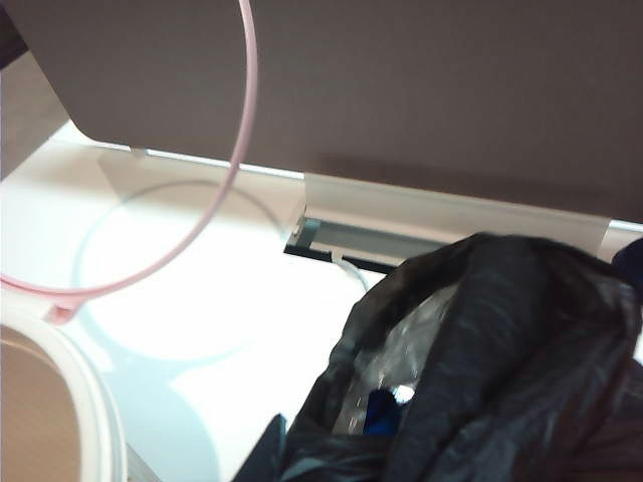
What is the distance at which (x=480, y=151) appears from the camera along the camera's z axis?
542 mm

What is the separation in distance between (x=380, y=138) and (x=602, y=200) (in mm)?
272

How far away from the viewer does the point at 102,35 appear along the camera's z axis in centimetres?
59.0

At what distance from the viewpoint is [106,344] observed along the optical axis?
53.6 centimetres

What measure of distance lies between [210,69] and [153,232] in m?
0.241

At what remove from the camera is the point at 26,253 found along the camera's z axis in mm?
649

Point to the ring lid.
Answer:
(236, 151)

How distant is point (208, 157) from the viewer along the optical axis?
28.17 inches

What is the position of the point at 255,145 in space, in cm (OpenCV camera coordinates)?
(-10.3, -13.6, 65.7)

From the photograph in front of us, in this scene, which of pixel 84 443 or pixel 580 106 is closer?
pixel 84 443

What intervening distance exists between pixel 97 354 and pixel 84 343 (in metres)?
0.026

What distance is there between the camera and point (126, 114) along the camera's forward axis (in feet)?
2.291

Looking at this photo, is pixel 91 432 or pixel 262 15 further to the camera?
pixel 262 15

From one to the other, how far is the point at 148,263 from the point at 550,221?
0.511 metres

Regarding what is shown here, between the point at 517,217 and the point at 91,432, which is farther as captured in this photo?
the point at 517,217

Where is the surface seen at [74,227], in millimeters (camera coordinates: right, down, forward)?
(-372, -18, 676)

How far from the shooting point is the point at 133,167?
30.07 inches

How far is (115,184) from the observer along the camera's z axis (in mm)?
737
